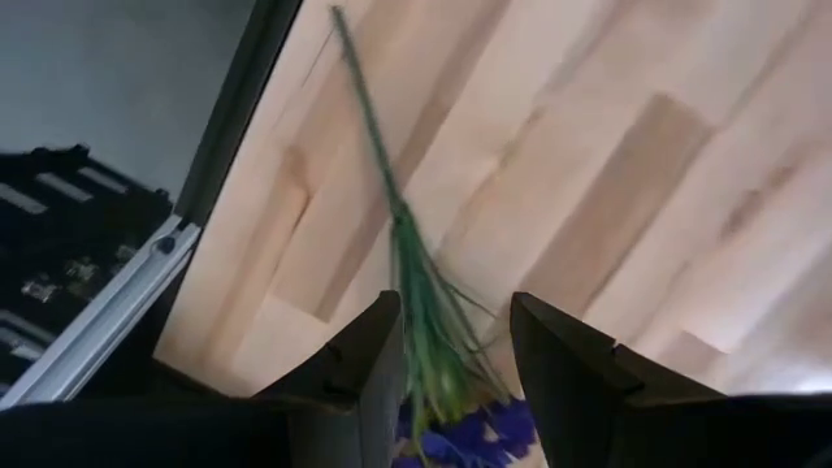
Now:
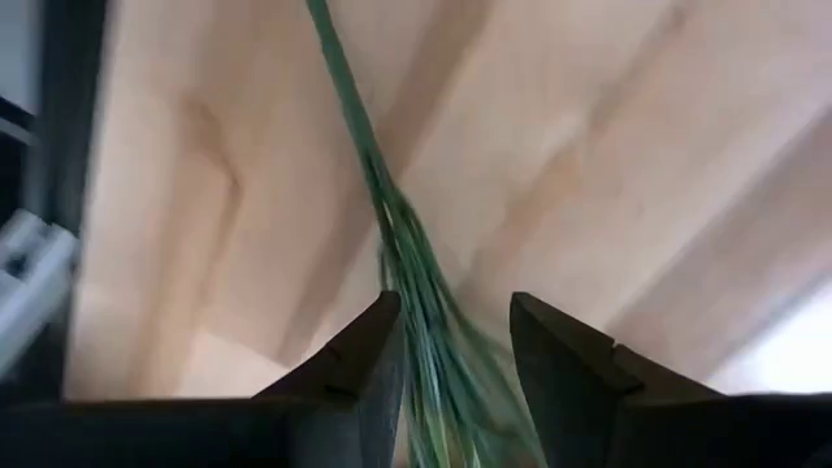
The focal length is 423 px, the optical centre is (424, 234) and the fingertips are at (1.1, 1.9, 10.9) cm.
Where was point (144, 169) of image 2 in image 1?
[256, 186]
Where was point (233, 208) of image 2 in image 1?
[304, 208]
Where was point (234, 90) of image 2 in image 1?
[316, 141]
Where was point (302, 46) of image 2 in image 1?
[354, 117]
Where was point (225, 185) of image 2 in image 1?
[302, 195]
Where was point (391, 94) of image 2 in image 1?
[401, 145]
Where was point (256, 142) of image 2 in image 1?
[324, 169]
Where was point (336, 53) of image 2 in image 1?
[372, 124]
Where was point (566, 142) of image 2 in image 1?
[487, 175]
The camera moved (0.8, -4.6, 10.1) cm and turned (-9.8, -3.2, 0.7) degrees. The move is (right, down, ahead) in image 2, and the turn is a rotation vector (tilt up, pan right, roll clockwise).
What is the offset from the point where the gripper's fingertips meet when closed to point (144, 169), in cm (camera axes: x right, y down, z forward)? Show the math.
Same point in image 1: (256, 186)
Lens distortion: small
With the camera's turn undone = (256, 186) rotated by (9.8, 3.2, -0.7) degrees = (277, 114)
Disparity in x = 277 − 144 = 133 px
Pixels from centre = 277 − 424 = -147 px
Depth = (focal length × move right − pixels from centre × move ahead) / disparity = (423 × 0.8 − (-147) × 10.1) / 133 = (338.4 − (-1484.7)) / 133 = 1823.1 / 133 = 13.7 cm
Right of the camera = (x − centre x) × depth / focal length = (144 − 424) × 13.7 / 423 = -9.1 cm
Down from the camera = (y − centre y) × depth / focal length = (169 − 234) × 13.7 / 423 = -2.1 cm
Offset = (right, down, depth) − fingertips = (-9.1, -2.1, 13.7) − (1.1, 1.9, 10.9) = (-10.2, -4.0, 2.8) cm
If I closed now, would that point be between the fingertips? no
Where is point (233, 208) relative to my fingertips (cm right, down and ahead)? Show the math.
Same point in image 1: (304, 208)
Lens distortion: small
With the camera's turn undone = (304, 208) rotated by (9.8, 3.2, -0.7) degrees = (326, 136)
Disparity in x = 326 − 233 = 93 px
Pixels from centre = 326 − 424 = -98 px
Depth = (focal length × move right − pixels from centre × move ahead) / disparity = (423 × 0.8 − (-98) × 10.1) / 93 = (338.4 − (-989.8)) / 93 = 1328.2 / 93 = 14.3 cm
Right of the camera = (x − centre x) × depth / focal length = (233 − 424) × 14.3 / 423 = -6.5 cm
Down from the camera = (y − centre y) × depth / focal length = (208 − 234) × 14.3 / 423 = -0.9 cm
Offset = (right, down, depth) − fingertips = (-6.5, -0.9, 14.3) − (1.1, 1.9, 10.9) = (-7.6, -2.8, 3.4) cm
If I closed now, would that point be between the fingertips? no
